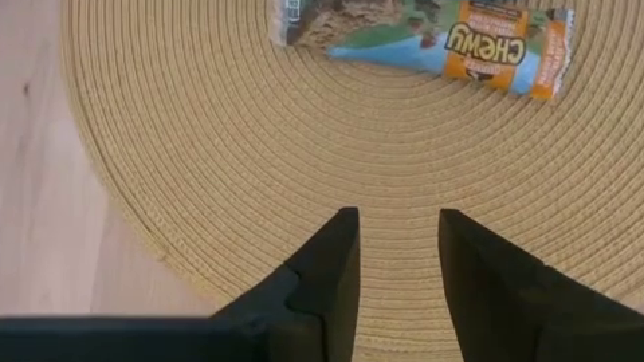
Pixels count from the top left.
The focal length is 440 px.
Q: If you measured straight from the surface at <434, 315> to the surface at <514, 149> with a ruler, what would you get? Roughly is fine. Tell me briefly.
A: Straight-line distance, the surface at <434, 315> to the surface at <514, 149>: 8 centimeters.
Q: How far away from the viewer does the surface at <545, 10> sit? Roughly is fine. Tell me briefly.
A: The surface at <545, 10> appears at a camera distance of 18 centimeters.
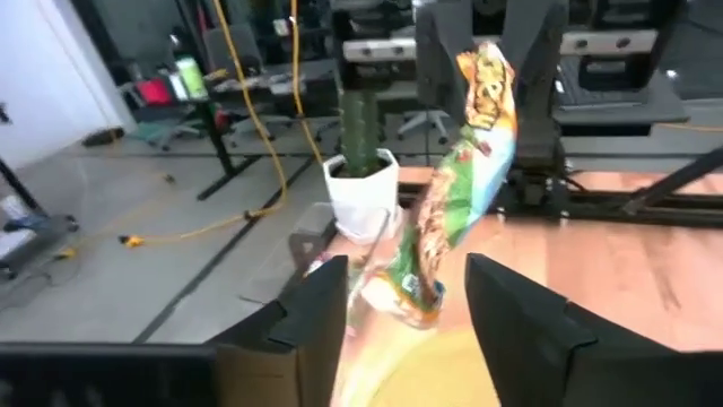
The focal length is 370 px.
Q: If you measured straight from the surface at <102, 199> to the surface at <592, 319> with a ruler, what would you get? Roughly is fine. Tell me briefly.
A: Straight-line distance, the surface at <102, 199> to the surface at <592, 319>: 426 centimeters.
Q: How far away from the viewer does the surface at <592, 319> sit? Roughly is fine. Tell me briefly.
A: The surface at <592, 319> appears at a camera distance of 7 centimeters.
